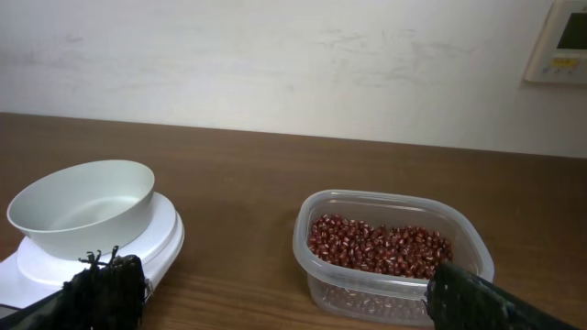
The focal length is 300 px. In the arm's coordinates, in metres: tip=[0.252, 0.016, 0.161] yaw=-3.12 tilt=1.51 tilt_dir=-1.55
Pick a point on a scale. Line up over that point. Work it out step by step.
Scale: pixel (35, 273)
Going straight down, the gripper lands: below the picture
Gap right in the picture ≈ -0.226 m
Gap up in the picture ≈ 0.117 m
Picture right, in the arm's axes = (cos(yaw), sin(yaw)) = (cos(-3.12), sin(-3.12)) = (-1.000, -0.022)
Picture up, in the arm's axes = (-sin(yaw), cos(yaw)) = (0.022, -1.000)
Move = gap right × picture right + gap up × picture up = -0.226 × (-1.000, -0.022) + 0.117 × (0.022, -1.000) = (0.229, -0.112) m
Goal = tip + move = (0.252, 0.016) + (0.229, -0.112) = (0.481, -0.096) m
Distance to move = √(0.229² + (-0.112)²) = 0.255 m
Lined up before moving (within 0.02 m)? 0.255 ≥ 0.02, so no
